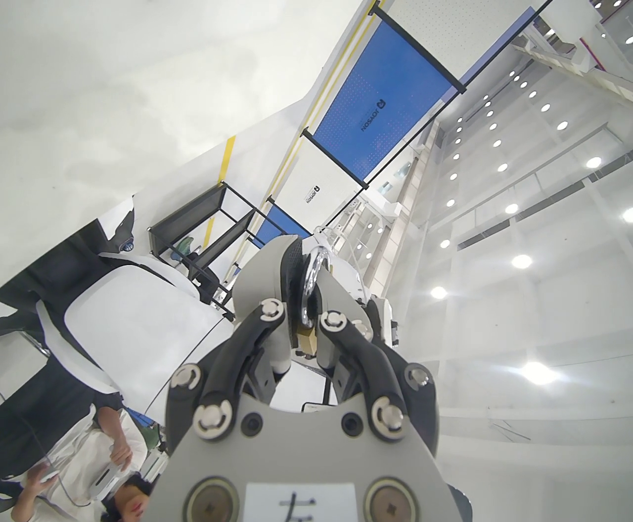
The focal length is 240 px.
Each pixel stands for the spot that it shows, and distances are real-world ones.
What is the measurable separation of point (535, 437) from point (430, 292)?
473.7cm

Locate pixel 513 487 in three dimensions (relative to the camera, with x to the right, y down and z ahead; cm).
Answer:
(491.8, 543.0, 495.5)

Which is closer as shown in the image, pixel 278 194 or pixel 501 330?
pixel 278 194

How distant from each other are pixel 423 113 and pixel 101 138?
2999 mm

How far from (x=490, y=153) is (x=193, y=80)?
1081.0 cm

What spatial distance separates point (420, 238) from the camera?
8984 mm

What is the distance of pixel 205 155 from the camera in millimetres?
1626

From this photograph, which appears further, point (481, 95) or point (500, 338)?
point (481, 95)

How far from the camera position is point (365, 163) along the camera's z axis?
305.3 cm

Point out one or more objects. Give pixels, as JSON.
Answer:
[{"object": "silver shackle", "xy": [311, 282]}]

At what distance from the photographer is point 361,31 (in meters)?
2.143

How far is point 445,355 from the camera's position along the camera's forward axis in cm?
771.1

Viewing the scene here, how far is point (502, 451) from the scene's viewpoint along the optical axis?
5.551 metres

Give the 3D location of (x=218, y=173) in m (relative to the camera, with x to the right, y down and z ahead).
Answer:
(-0.768, -0.756, 2.012)

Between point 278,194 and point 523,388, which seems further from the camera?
point 523,388

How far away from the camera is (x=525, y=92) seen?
24.434 ft

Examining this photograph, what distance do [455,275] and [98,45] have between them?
957.9 centimetres

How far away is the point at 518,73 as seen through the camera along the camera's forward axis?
7.080 metres
